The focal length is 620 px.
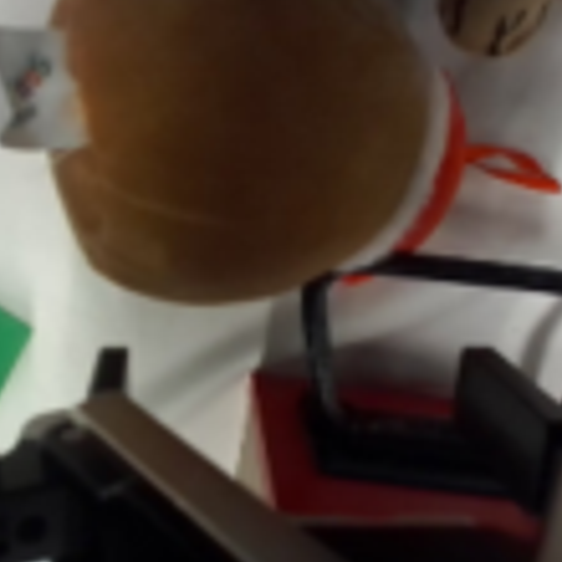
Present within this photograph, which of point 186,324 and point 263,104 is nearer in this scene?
point 263,104

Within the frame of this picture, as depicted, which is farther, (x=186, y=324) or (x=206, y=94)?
(x=186, y=324)

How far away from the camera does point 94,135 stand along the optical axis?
14.2 cm

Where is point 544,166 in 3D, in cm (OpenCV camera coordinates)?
(8.7, -3.9, 22.8)

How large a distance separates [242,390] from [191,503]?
166 millimetres

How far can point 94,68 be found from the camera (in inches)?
5.42

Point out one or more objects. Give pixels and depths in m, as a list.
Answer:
- brown plush toy (247,120): 0.144 m

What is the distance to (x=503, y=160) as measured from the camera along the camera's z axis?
0.738 ft

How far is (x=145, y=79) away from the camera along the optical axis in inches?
5.43

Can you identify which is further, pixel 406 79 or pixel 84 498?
pixel 406 79

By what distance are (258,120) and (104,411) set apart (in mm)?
77

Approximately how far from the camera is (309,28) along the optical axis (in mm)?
145

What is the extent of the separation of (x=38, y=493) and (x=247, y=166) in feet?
0.28

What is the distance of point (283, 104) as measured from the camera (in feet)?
0.48

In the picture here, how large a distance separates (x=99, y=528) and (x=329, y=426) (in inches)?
4.56

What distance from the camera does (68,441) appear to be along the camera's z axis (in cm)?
10.2

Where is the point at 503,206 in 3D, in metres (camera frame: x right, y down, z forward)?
(0.075, -0.026, 0.232)

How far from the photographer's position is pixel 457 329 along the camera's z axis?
0.25 m
